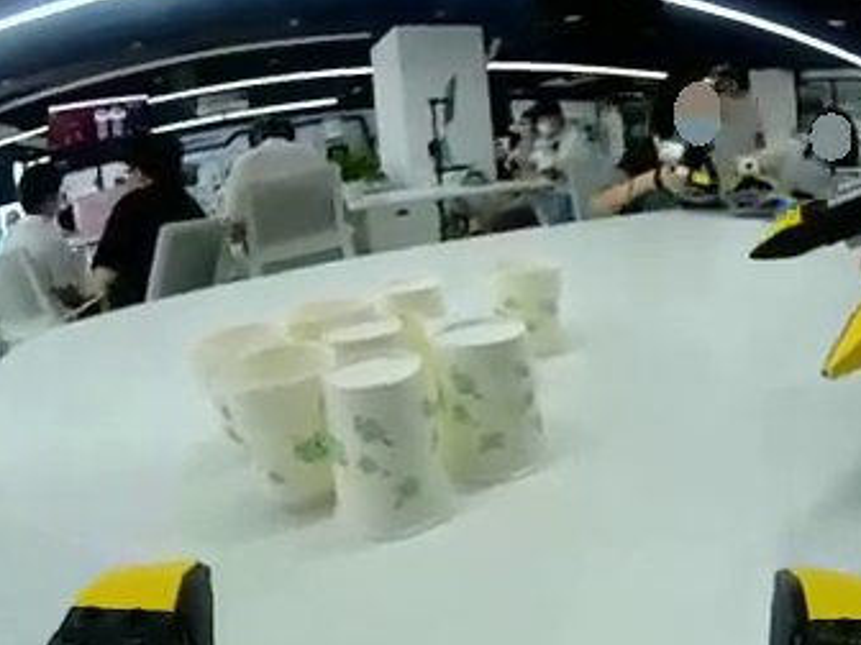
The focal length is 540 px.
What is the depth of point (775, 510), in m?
0.251
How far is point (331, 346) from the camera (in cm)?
31.9
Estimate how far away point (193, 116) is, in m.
4.654
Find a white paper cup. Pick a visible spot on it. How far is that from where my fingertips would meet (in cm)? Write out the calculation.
Where the fingertips would meet: at (493, 537), depth: about 12.4 cm
White paper cup: at (393, 492), depth: about 26.4 cm
Forward = object depth - fingertip depth = 26.4 - 12.4 = 14.0 cm
Right of the fingertips: about -5.4 cm
Down from the fingertips: about 3.3 cm
Total distance = sqrt(forward^2 + right^2 + down^2) = sqrt(14.0^2 + (-5.4)^2 + 3.3^2) = 15.4 cm
